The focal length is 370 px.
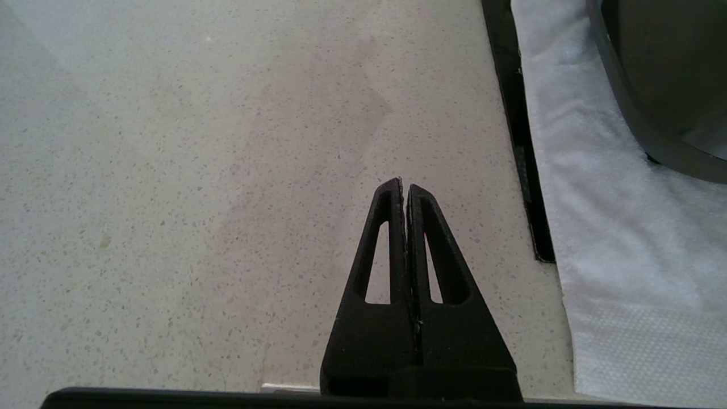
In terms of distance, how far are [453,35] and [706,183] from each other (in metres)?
0.324

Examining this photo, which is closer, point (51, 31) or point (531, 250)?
point (531, 250)

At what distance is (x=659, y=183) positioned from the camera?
0.342 metres

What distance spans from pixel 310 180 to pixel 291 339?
0.510 feet

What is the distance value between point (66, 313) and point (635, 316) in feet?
1.534

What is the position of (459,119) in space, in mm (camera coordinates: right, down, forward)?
(104, -99, 406)

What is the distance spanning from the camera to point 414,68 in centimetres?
45.6

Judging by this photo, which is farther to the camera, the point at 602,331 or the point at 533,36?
the point at 533,36

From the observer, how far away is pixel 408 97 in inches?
16.90

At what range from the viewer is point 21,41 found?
1.776ft

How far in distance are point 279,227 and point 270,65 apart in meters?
0.245

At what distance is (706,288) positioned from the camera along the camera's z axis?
0.955 ft

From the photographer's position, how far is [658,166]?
0.350 m

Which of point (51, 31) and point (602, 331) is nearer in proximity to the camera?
point (602, 331)

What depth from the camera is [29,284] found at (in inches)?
12.93

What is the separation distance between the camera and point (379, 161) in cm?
38.0

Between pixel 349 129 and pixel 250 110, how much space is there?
123 millimetres

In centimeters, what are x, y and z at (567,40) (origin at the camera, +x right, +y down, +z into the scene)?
(24.1, -20.2, 43.6)

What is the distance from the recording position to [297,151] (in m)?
0.394

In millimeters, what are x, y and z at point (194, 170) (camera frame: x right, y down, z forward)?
(-179, -42, 389)

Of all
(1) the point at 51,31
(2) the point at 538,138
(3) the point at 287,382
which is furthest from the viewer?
(1) the point at 51,31

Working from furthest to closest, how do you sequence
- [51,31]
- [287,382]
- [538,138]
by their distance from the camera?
[51,31], [538,138], [287,382]

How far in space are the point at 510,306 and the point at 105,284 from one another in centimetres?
34.8
